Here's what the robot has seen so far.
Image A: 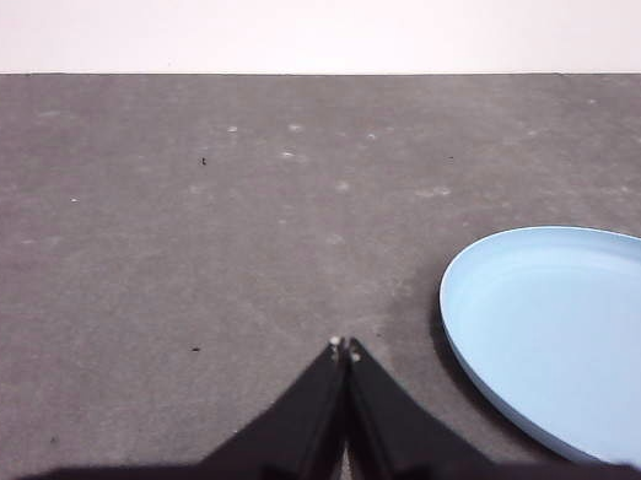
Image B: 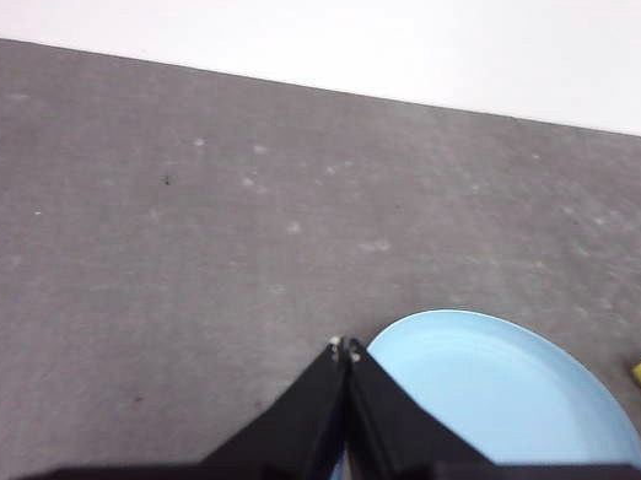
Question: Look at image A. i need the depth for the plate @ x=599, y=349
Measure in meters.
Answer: ~0.307 m.

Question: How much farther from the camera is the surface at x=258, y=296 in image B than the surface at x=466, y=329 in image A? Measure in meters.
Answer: 0.135 m.

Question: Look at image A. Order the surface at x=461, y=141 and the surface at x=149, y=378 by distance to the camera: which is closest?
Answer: The surface at x=149, y=378.

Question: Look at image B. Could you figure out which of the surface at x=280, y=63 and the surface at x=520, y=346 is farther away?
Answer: The surface at x=280, y=63.

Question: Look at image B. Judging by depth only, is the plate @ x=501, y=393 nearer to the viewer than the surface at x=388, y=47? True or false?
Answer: True.

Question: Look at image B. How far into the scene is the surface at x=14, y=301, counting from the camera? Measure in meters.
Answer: ~0.390 m.

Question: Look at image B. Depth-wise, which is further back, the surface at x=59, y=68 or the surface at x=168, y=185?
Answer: The surface at x=59, y=68.

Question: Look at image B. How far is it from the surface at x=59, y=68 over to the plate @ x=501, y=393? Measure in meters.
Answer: ~0.609 m.

